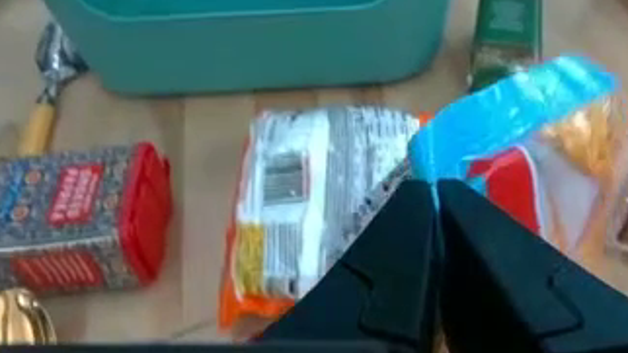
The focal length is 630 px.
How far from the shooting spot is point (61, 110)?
1.448ft

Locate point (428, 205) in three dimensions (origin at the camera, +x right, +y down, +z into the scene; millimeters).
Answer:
(17, 4, 95)

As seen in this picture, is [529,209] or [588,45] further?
[588,45]

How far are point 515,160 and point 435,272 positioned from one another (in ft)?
0.190

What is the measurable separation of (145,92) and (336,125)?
152mm

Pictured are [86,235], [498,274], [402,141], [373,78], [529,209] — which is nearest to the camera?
[498,274]

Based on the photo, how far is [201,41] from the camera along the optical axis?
387 mm

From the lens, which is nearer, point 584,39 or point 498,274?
point 498,274

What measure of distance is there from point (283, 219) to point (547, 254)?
0.806 ft

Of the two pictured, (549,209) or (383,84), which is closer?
(549,209)

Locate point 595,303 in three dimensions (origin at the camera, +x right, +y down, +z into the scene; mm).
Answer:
(30, 13, 65)

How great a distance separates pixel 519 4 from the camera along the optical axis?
0.397m

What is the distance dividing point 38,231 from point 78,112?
14.1 centimetres

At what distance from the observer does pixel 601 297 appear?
0.066 metres

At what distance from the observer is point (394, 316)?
0.065 m

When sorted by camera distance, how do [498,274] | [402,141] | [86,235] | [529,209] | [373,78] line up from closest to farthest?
[498,274]
[529,209]
[86,235]
[402,141]
[373,78]

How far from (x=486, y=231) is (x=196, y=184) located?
1.030ft

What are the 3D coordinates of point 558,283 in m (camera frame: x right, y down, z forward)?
(0.027, 0.012, 0.070)

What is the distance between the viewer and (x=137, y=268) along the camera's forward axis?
0.327 metres

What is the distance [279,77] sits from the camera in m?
0.414

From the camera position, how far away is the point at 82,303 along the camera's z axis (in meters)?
0.342

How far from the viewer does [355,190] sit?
1.048 ft

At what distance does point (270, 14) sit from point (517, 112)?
0.828 feet
